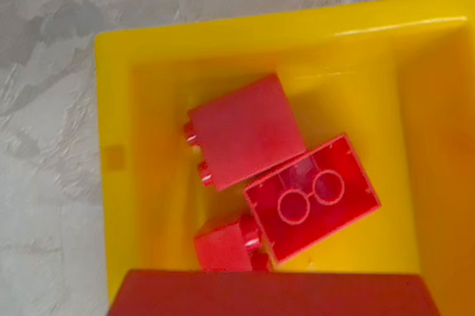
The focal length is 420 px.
> If I flick the yellow bin located at (448,218) sideways toward whichever left-or-right border of the image is closest, does it go left or right?
right
> If the photo were mistakenly rotated 180 degrees and then flipped top-to-bottom, which side of centre would the yellow bin located at (448,218) be on, left or right?
left
